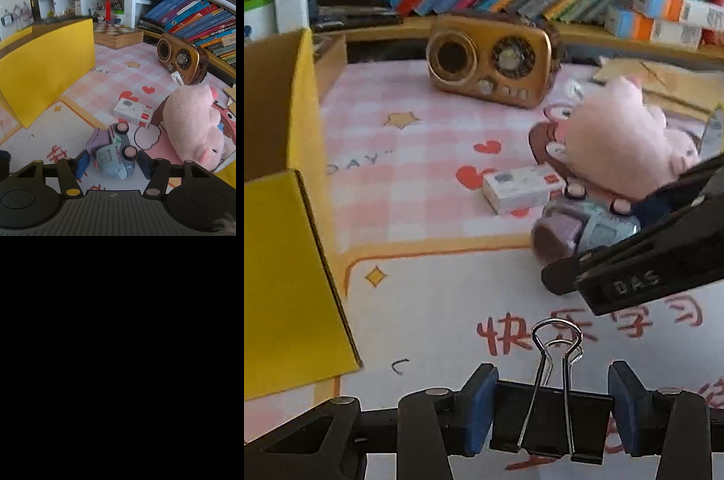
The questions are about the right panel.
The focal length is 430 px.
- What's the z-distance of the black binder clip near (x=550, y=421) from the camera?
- Roughly 12.7 cm from the viewpoint.
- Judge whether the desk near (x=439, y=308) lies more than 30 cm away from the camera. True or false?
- False.
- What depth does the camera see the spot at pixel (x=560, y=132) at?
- The spot at pixel (x=560, y=132) sits about 40.5 cm away.
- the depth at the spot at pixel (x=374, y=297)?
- Its depth is about 24.8 cm.
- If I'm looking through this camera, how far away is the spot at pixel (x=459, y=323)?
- Somewhere near 23.6 cm.
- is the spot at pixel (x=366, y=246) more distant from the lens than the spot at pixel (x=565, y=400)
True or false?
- True.
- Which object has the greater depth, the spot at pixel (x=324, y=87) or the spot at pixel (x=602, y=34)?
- The spot at pixel (x=602, y=34).
